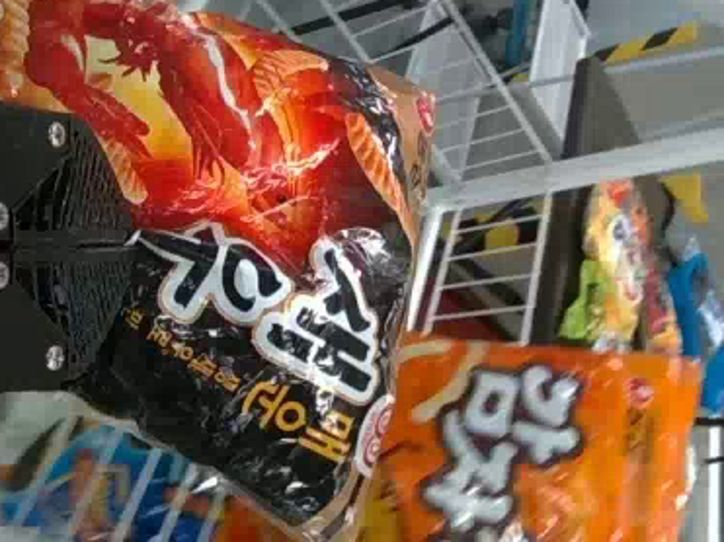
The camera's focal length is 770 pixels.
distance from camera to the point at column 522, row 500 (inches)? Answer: 13.8
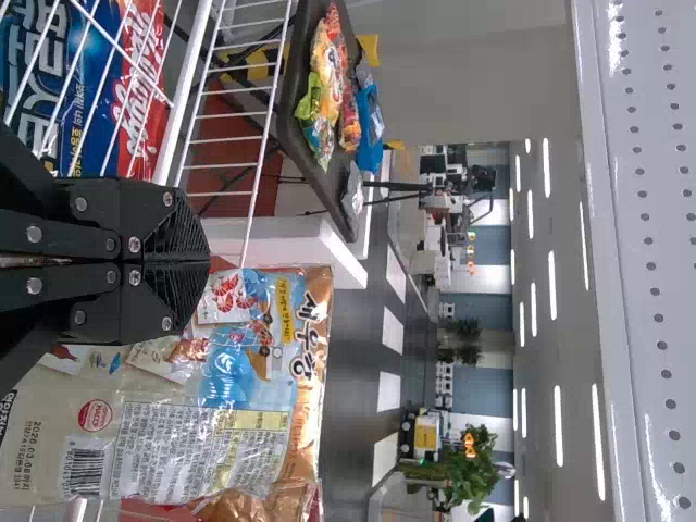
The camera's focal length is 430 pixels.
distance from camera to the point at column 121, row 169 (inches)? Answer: 14.2
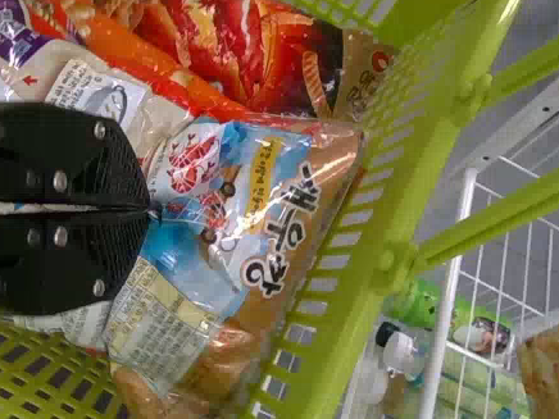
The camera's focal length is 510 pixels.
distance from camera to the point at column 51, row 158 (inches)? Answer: 5.0
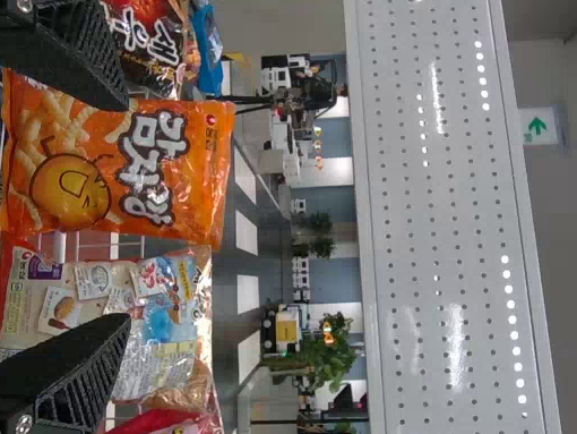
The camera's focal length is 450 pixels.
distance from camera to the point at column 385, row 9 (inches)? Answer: 20.9
